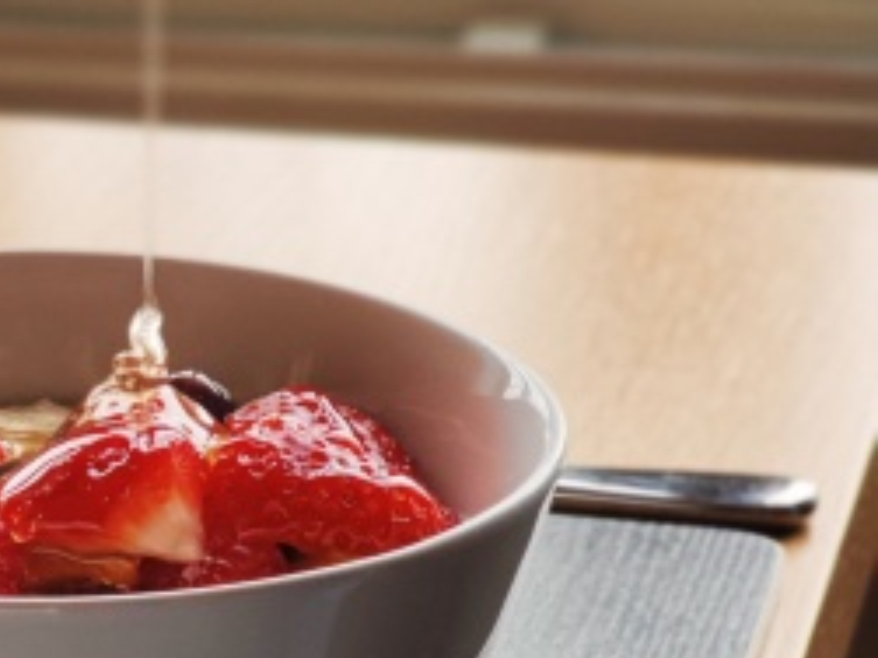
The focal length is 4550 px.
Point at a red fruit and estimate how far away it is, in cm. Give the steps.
Position in the image: (316, 481)
Edge pixels: (211, 453), (456, 519)
Apparent size = √((456 − 211)² + (519 − 453)²) = 254 px
Actual size ≈ 3.5 cm
Distance = focal length × actual size / apparent size = 4550 × 3.5 / 254 = 62.7 cm
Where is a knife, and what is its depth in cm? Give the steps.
Position in the image: (690, 498)
Edge pixels: (557, 488), (816, 502)
Apparent size = √((816 − 557)² + (502 − 488)²) = 259 px
Actual size ≈ 4.5 cm
Distance = focal length × actual size / apparent size = 4550 × 4.5 / 259 = 79.1 cm
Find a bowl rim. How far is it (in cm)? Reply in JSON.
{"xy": [19, 607], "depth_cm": 58.4}
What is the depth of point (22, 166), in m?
1.035
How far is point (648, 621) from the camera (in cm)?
73.8
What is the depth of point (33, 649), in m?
0.588
